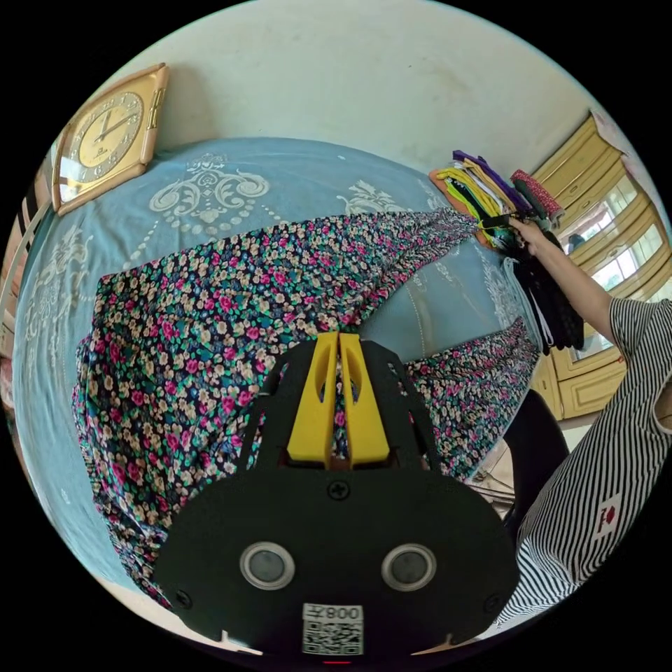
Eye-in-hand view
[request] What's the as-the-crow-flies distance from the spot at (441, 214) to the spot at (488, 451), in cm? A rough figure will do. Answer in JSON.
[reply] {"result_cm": 80}
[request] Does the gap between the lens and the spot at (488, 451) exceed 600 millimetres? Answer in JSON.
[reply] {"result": false}
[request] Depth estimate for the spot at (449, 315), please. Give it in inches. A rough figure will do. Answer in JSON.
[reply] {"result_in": 16}
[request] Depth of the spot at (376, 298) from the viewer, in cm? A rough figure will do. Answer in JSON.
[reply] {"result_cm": 34}
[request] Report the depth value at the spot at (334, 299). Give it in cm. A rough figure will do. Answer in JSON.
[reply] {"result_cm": 31}
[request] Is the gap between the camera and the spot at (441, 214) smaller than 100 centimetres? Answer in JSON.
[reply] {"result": true}
